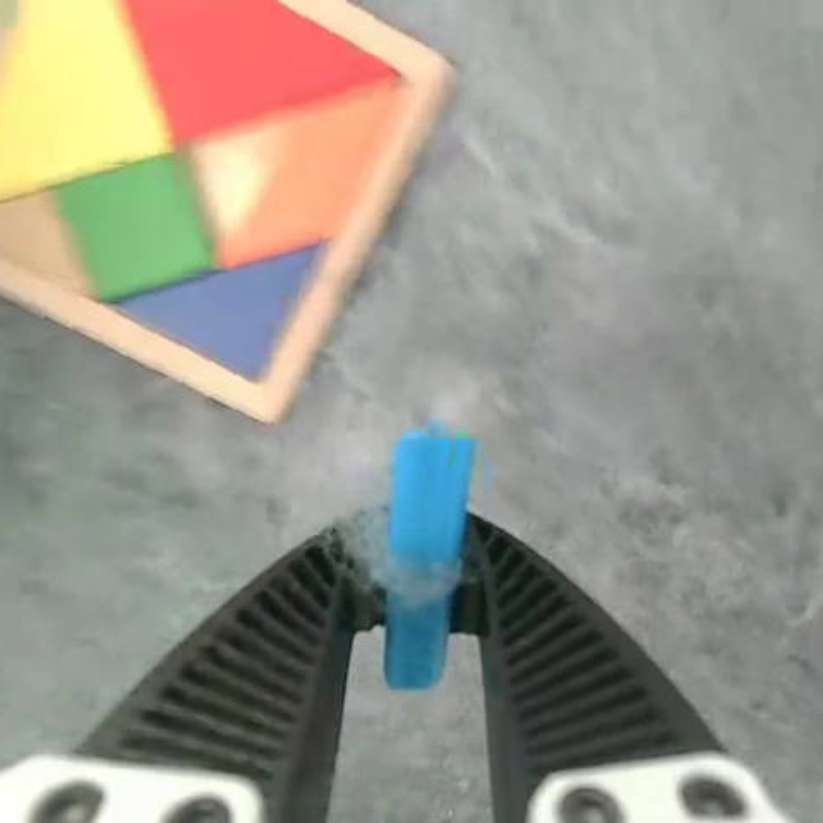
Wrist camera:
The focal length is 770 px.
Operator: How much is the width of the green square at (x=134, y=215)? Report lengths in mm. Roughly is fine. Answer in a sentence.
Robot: It's about 36 mm across.
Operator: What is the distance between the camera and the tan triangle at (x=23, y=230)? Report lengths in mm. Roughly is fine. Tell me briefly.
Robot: Around 223 mm.
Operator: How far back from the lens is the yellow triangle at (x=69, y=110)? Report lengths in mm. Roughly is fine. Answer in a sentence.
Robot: It's roughly 220 mm from the lens.
